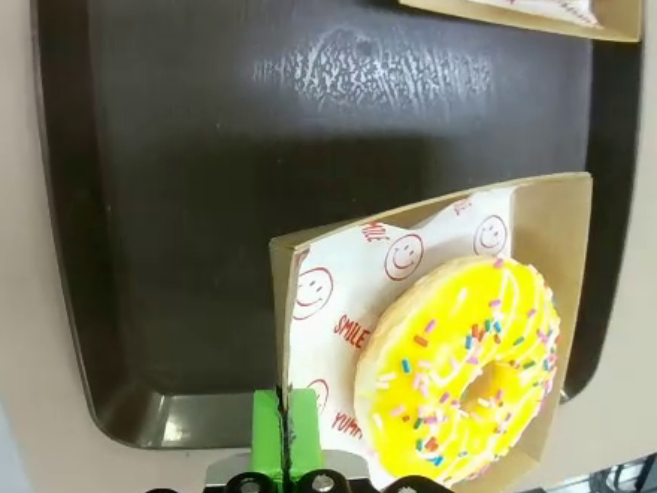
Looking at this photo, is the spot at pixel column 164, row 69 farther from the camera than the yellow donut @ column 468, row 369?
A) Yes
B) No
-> A
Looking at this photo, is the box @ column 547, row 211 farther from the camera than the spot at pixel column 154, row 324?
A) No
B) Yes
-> A
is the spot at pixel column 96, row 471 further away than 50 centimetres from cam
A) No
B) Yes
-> A
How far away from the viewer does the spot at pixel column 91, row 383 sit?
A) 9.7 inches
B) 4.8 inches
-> A
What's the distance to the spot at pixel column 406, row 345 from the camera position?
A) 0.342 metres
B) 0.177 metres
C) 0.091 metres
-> B
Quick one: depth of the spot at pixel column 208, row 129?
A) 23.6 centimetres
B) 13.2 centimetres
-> A
